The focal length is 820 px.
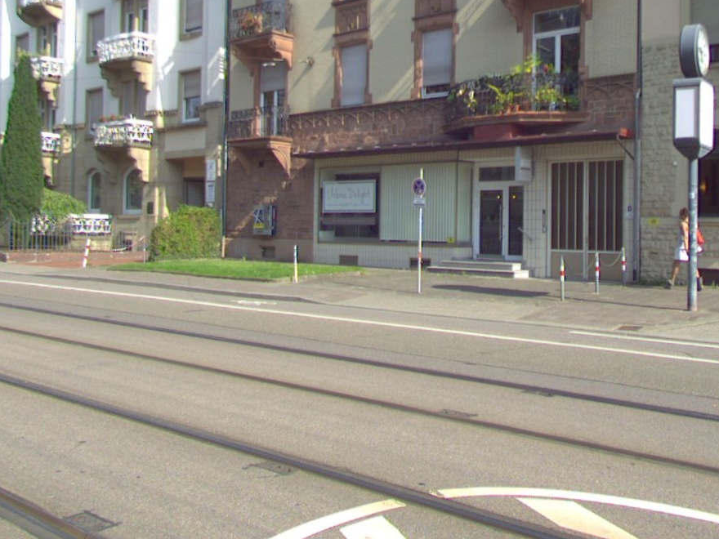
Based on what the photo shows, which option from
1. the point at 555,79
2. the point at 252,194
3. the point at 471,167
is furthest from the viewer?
the point at 252,194

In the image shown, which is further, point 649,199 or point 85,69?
point 85,69

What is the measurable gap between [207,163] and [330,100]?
21.7ft

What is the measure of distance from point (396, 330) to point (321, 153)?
15332 mm

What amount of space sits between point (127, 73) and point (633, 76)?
22666mm

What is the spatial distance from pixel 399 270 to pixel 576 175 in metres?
6.40

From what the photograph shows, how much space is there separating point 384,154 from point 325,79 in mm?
4167

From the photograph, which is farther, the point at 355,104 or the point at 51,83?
the point at 51,83

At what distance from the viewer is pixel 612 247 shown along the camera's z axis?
66.8 ft

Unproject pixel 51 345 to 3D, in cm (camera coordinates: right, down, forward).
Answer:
(-367, 86, 1011)

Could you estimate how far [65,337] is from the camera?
10678mm

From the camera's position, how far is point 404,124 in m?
24.7

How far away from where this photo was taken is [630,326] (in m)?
13.8

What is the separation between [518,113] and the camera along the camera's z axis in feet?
67.8

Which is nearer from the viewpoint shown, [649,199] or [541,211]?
[649,199]

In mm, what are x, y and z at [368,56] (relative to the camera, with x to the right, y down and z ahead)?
(322, -6574, 25545)

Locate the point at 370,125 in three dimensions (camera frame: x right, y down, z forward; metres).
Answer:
(0.37, -4.45, 25.56)

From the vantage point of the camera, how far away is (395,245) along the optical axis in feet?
82.5

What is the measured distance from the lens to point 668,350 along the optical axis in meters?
11.0

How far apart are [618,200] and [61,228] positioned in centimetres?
2391

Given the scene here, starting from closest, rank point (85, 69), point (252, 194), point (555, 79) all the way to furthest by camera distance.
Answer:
point (555, 79) < point (252, 194) < point (85, 69)

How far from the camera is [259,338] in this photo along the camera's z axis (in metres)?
11.2

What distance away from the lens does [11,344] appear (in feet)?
32.9
